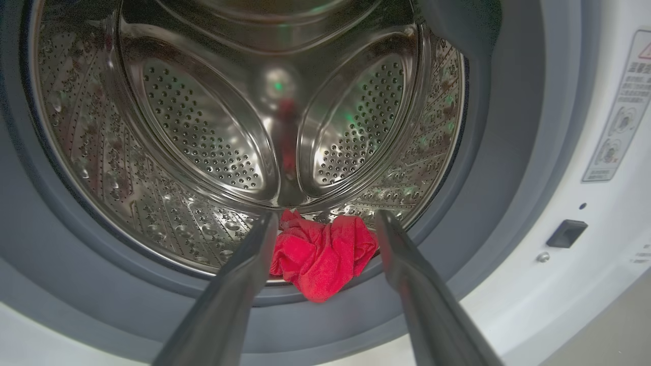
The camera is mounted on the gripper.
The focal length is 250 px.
How much deeper does the drum located at (288,180) sit in the image than the point at (458,176)? Report lengths in mm. No need to be exact. Leave out the unit. Answer: 307
How much distance separates the camera from the point at (367,249)? Report lengths in mm. No need to be exact. Leave out the unit. Answer: 234
From where this photo was taken, how far away is the point at (460,290)? Report lengths in mm. No need to be exact. Leave out the unit. Answer: 172
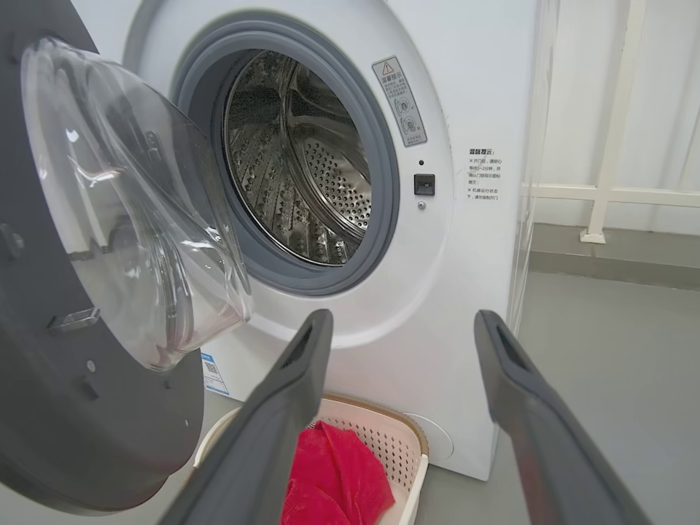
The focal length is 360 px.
How much deeper does the point at (361,269) sit in the image than the point at (484,39)? Report lengths in mm. No need to be exact. Leave out the unit. Answer: 180
How much distance separates the camera from the white railing located at (655,196)? Report lengths in mm. No need to be exact. Leave out the unit. Answer: 867
From where this photo was taken, how far away is the point at (460,273)? Report lengths in mm. No need to be exact. Leave out the unit. Answer: 362
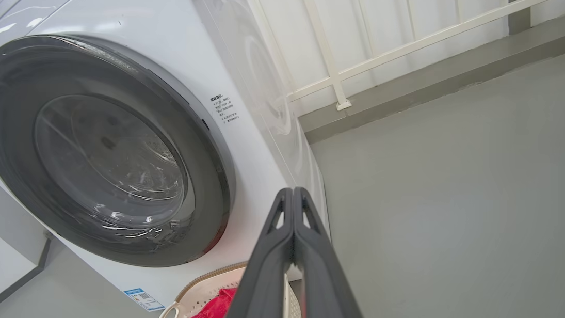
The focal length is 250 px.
How much distance separates the camera from the white railing located at (419,41)? Report lengths in mm. No need to be exact. Leave out the unit. Answer: 1046
From where this photo was taken, how far away is the point at (448,76)? Report lengths in mm. No need to be exact. Leave out the unit. Answer: 1037
